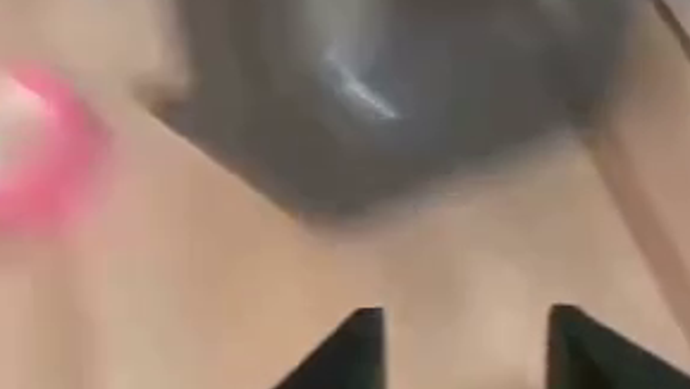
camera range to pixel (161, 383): 0.25 m
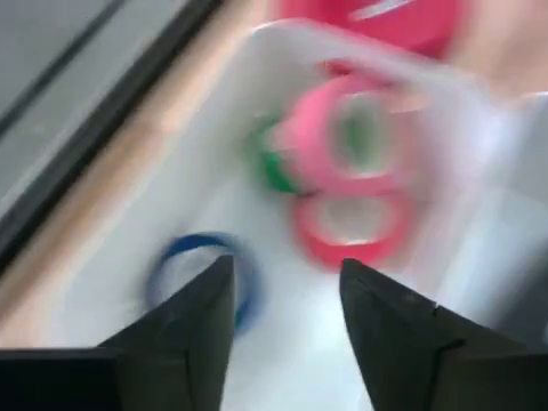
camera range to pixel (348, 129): 0.22 m
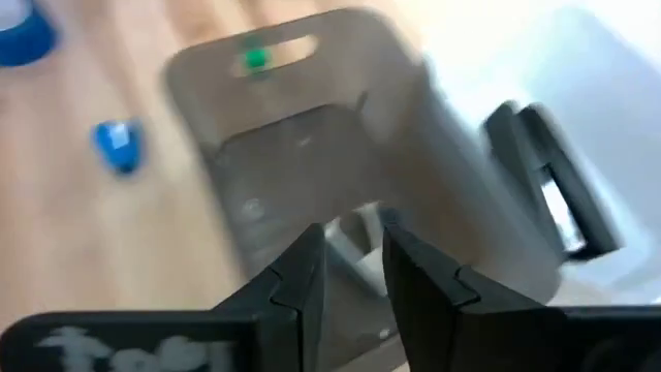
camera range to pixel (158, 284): 0.21 m
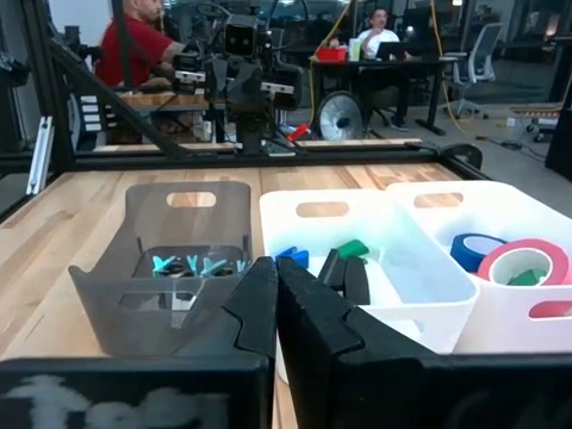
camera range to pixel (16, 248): 0.45 m
